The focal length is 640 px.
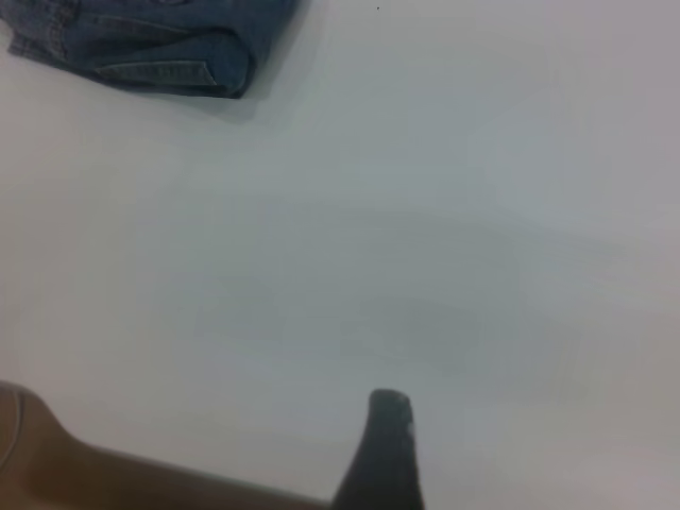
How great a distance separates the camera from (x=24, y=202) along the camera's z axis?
512mm

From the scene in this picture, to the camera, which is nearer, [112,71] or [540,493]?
[540,493]

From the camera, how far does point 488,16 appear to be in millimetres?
574

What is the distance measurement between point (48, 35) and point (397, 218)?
340 millimetres

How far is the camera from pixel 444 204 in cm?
48.9

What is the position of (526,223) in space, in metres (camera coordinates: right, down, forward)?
(0.141, -0.027, 0.477)

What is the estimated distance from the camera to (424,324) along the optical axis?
446 millimetres

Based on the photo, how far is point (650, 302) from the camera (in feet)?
1.456

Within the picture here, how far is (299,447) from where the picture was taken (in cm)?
41.3

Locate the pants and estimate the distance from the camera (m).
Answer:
(160, 44), 0.535 m

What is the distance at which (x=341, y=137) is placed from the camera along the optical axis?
52.5 centimetres

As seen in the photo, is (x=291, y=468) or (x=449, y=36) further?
(x=449, y=36)

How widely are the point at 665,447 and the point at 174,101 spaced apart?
448 millimetres

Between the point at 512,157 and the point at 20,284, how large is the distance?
38.2 centimetres

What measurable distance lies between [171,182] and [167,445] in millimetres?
207

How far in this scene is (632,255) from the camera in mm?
461

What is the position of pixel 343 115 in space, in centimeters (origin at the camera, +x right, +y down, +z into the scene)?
(0.8, -12.1, 53.6)
